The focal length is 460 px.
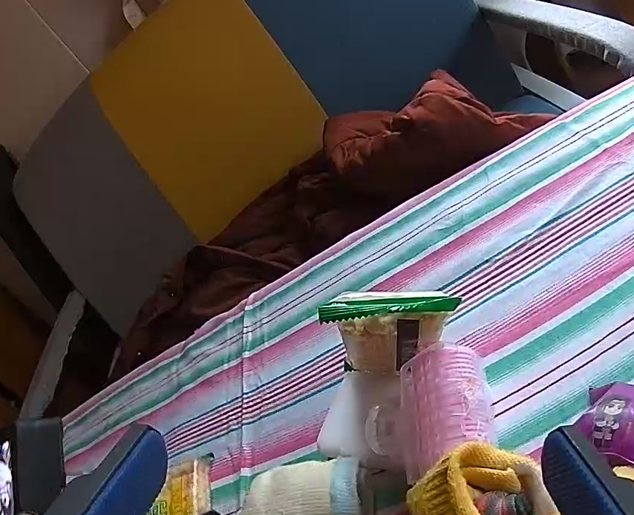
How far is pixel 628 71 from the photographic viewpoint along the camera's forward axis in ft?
1.354

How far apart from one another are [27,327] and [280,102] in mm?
1204

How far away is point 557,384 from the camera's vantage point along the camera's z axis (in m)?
0.213

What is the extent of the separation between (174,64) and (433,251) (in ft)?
2.385

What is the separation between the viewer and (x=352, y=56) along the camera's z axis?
80.3 centimetres

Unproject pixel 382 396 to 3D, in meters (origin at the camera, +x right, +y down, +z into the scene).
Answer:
(0.038, 0.080, 0.254)

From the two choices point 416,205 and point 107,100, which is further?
point 107,100

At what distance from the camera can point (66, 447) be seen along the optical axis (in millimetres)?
499

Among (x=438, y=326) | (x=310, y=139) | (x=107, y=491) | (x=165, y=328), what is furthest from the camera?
(x=310, y=139)

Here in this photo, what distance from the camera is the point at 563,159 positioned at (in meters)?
0.327

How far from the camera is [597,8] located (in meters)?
0.719

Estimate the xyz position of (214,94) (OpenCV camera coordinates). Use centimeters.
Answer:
(-20.4, -32.2, 84.7)

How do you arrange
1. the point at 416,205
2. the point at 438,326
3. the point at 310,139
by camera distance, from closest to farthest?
the point at 438,326 → the point at 416,205 → the point at 310,139

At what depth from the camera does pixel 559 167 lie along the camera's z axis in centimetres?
32.4

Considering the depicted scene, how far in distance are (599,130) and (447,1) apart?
573mm

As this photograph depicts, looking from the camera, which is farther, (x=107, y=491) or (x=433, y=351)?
(x=433, y=351)

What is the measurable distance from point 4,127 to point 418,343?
137.2 centimetres

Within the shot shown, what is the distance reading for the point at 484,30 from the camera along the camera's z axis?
2.508 ft

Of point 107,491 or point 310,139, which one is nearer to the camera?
point 107,491

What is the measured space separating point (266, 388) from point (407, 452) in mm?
166

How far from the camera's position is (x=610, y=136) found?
1.019 feet

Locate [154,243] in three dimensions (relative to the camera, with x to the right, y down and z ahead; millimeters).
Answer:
(-369, -36, 988)

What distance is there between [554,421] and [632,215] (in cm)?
15.3
